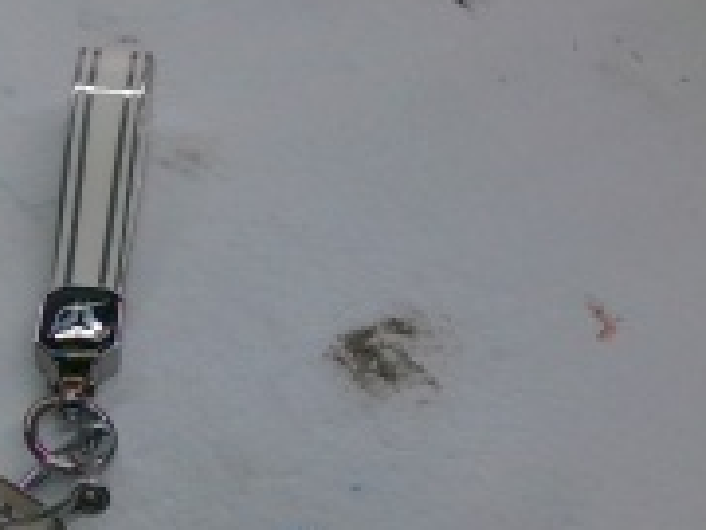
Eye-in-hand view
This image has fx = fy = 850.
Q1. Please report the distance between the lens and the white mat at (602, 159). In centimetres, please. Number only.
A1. 25.1

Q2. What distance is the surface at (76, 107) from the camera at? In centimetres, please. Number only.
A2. 19.2

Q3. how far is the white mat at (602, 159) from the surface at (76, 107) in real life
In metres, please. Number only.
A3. 0.145

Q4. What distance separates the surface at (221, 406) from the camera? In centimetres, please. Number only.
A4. 16.7

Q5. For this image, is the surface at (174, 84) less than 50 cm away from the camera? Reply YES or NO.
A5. YES.

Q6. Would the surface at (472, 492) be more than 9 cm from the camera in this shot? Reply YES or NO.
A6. YES.

